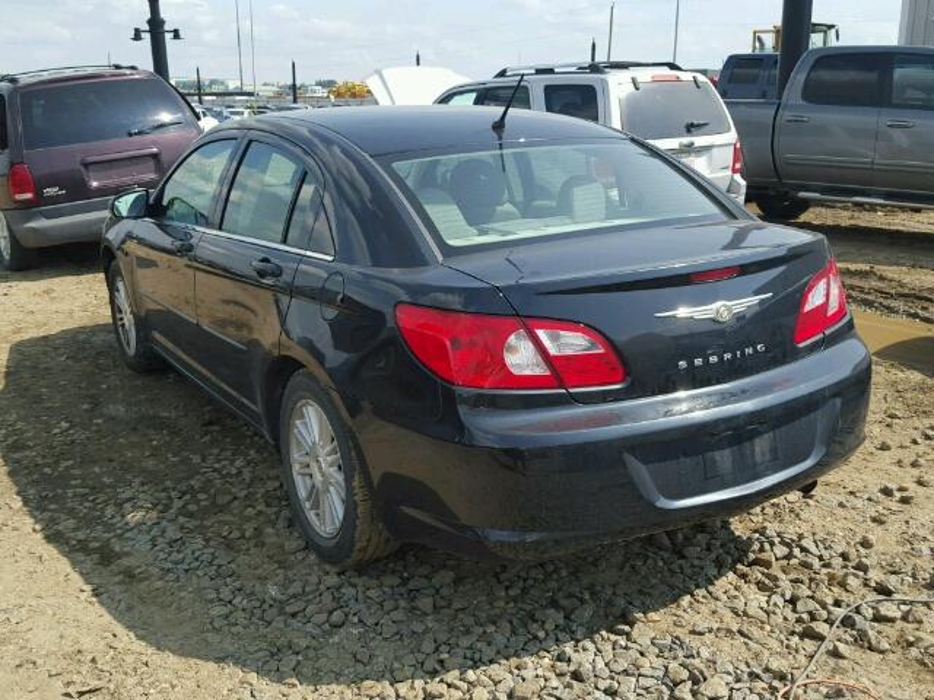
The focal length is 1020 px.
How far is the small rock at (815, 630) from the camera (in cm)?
314.6
